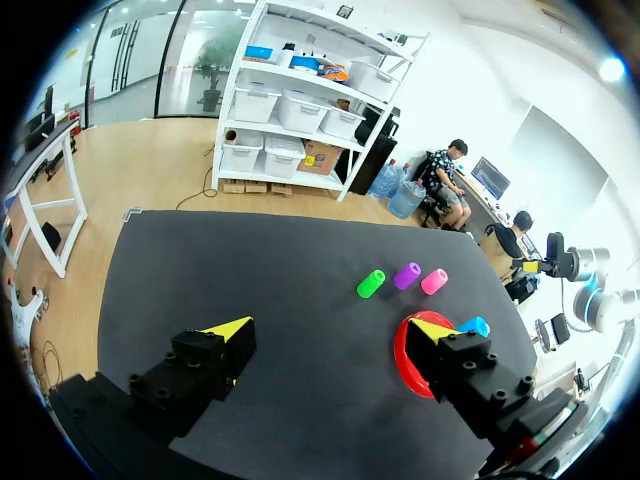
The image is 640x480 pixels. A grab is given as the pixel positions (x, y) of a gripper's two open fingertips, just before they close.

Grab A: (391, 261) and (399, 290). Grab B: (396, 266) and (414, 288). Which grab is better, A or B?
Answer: B

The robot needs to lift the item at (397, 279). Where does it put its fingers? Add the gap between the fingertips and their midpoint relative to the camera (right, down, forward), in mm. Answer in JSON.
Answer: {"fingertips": [[397, 267], [413, 286]], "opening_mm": 52, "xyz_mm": [153, 67, 404]}

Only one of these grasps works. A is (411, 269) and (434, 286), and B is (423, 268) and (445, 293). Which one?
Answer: B

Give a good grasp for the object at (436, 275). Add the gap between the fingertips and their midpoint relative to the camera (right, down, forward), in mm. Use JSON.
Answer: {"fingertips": [[425, 272], [440, 292]], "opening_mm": 59, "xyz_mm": [232, 86, 428]}

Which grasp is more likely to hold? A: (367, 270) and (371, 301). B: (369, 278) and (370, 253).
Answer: A

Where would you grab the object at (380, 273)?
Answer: [[359, 276], [378, 295]]

